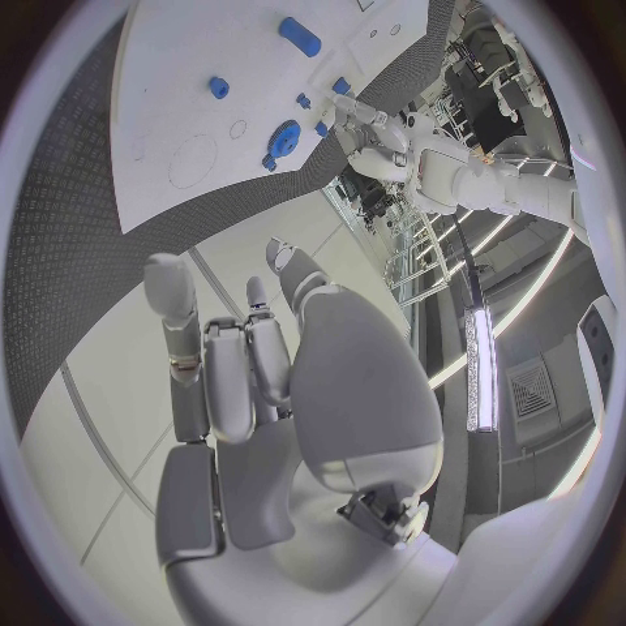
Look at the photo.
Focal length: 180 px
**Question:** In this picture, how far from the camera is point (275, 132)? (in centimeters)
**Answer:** 22 centimeters

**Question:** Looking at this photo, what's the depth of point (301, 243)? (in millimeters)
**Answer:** 1279 millimeters

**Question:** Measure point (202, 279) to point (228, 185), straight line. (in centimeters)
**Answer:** 84 centimeters

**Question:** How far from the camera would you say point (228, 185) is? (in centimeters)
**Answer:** 25 centimeters

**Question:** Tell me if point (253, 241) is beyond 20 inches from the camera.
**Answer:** yes

